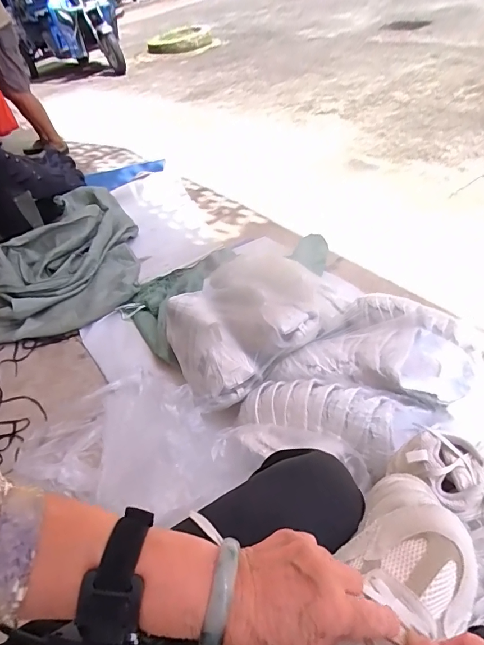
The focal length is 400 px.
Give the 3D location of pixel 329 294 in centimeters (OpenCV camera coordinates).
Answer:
(22.2, -7.2, 101.6)

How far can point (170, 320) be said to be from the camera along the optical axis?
105.1cm

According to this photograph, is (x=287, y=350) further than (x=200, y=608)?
Yes

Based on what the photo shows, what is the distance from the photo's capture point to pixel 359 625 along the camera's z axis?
0.820ft

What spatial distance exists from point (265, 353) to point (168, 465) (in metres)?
0.31

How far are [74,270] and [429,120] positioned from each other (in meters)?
2.07

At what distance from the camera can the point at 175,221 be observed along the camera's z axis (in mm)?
1669

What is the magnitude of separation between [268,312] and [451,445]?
1.508ft

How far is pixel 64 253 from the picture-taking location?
1.41m

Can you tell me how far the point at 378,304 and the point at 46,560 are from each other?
2.884 feet

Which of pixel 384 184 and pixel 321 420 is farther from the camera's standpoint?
pixel 384 184

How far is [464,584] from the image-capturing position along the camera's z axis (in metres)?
0.31

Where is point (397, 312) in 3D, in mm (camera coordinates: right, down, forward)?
(360, -23, 928)

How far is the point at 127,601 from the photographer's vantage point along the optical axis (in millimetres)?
235

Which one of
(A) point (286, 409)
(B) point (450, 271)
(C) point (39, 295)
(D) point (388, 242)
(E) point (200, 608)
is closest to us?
(E) point (200, 608)

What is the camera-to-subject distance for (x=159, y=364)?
118.1cm

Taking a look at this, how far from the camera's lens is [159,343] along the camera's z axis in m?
1.08

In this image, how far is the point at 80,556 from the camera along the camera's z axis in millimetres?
238

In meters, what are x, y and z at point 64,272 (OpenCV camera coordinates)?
(-0.609, -0.171, 1.374)

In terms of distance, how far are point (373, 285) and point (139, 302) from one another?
0.76 m

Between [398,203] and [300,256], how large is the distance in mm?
896

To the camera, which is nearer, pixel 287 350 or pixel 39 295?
pixel 287 350

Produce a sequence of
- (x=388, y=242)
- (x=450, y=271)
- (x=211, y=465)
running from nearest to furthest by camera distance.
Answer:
(x=211, y=465)
(x=450, y=271)
(x=388, y=242)
